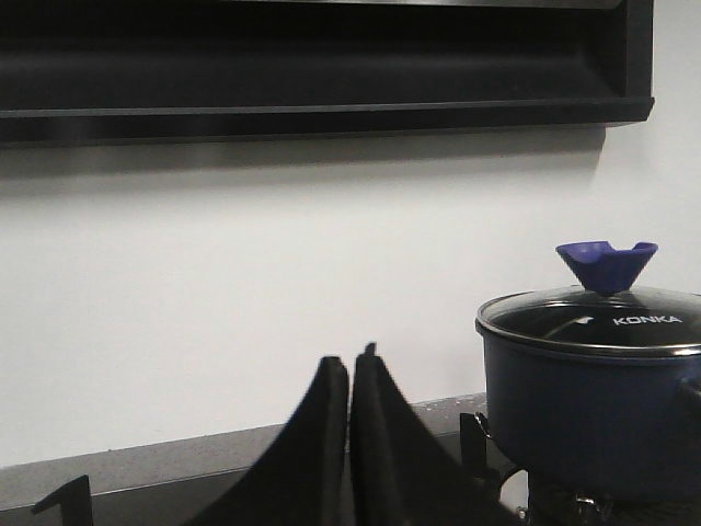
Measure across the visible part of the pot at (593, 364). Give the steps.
True size: about 16.4 cm
Edge pixels: (588, 242), (588, 494)
Apparent size = 494 - 242 = 252 px
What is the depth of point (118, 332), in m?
0.539
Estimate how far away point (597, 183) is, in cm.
65.6
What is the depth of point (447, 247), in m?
0.618
